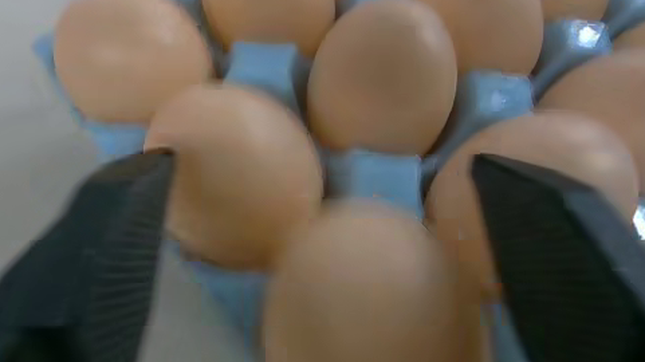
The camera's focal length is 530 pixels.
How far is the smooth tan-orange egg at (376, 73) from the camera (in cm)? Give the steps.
Real span: about 3.5 cm
Opposite edges: (311, 69), (456, 78)
Apparent span = sqrt((456 - 311)^2 + (78 - 69)^2) = 145 px
Distance from the camera = focal length * real span / apparent span = 530 * 3.5 / 145 = 12.8 cm
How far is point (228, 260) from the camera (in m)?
0.11
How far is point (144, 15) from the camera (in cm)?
12.8
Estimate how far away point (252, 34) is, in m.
0.14
